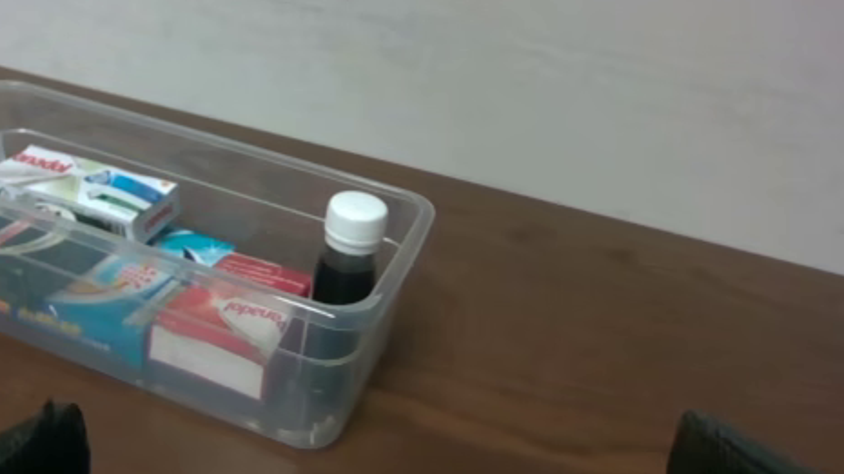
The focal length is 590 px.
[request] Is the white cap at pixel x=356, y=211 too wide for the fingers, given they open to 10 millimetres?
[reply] Yep
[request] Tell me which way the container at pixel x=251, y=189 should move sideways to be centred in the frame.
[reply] Right
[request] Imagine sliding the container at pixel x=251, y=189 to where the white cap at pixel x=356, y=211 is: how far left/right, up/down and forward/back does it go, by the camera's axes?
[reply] 71 millimetres right, 18 millimetres down and 95 millimetres back
